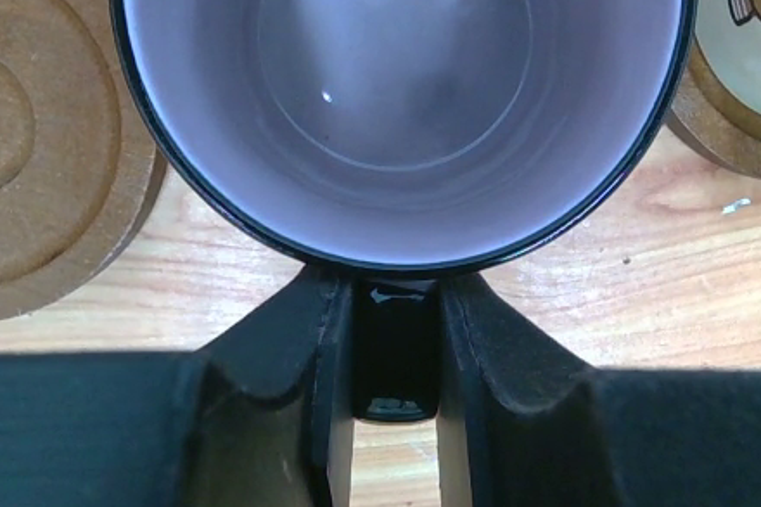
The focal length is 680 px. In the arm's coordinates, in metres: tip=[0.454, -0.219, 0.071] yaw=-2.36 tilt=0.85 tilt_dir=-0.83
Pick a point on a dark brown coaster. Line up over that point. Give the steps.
Dark brown coaster: pixel (0, 166)
Spot straight below the gripper: (398, 247)
Offset right in the picture ≈ -0.110 m
Offset up in the picture ≈ 0.014 m
Picture right, in the arm's axes = (cos(yaw), sin(yaw)) = (cos(-2.36), sin(-2.36)) = (-0.710, -0.704)
Picture up, in the arm's axes = (-sin(yaw), cos(yaw)) = (0.704, -0.710)
Move = offset right × picture right + offset up × picture up = -0.110 × (-0.710, -0.704) + 0.014 × (0.704, -0.710) = (0.088, 0.067) m
Goal = tip + move = (0.454, -0.219) + (0.088, 0.067) = (0.542, -0.152) m
Distance to move = √(0.088² + 0.067²) = 0.111 m
Lined up to begin with (within 0.02 m)? 0.111 ≥ 0.02, so no
